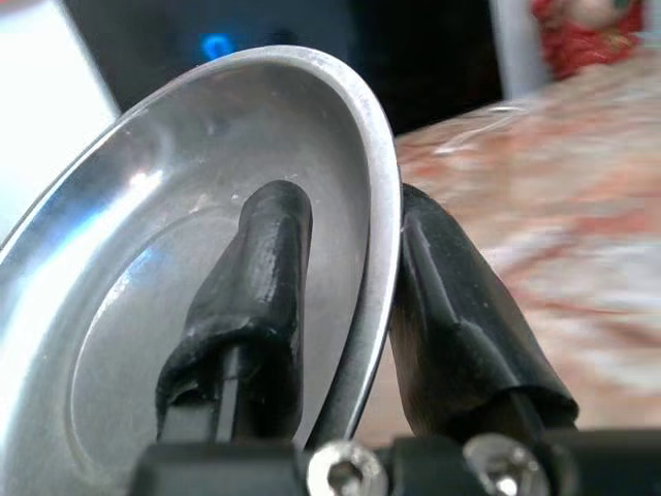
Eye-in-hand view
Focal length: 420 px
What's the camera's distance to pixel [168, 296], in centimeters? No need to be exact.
~16 centimeters
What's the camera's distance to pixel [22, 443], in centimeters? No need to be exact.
~15 centimeters
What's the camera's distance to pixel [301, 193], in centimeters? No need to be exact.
~9 centimeters
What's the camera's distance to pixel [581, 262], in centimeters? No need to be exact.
~30 centimeters
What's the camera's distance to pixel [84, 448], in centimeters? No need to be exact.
~14 centimeters
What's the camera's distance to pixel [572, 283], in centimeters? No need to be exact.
~28 centimeters
